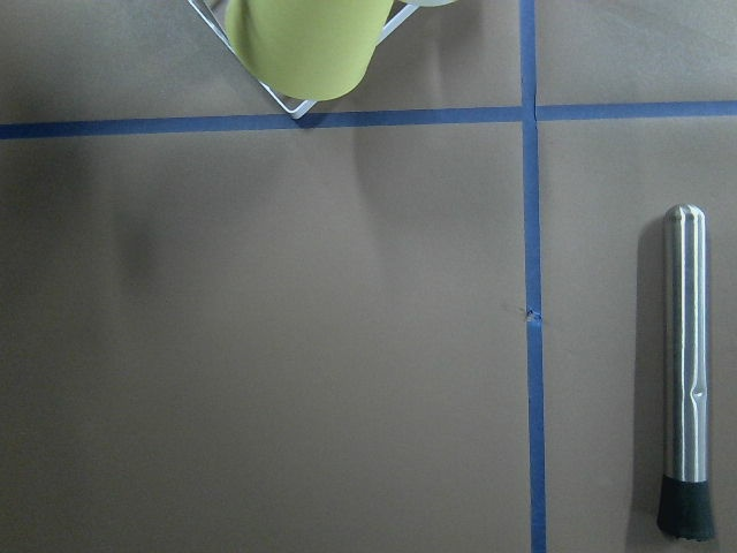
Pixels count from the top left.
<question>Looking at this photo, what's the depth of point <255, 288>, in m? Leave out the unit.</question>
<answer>0.357</answer>
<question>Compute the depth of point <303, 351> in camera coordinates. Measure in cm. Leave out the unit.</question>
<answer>35.6</answer>
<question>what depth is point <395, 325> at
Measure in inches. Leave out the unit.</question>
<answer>14.0</answer>
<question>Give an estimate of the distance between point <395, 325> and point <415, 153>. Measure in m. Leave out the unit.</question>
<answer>0.114</answer>
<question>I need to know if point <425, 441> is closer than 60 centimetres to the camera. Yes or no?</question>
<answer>Yes</answer>
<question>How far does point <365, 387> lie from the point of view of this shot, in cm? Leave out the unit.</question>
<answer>35.6</answer>
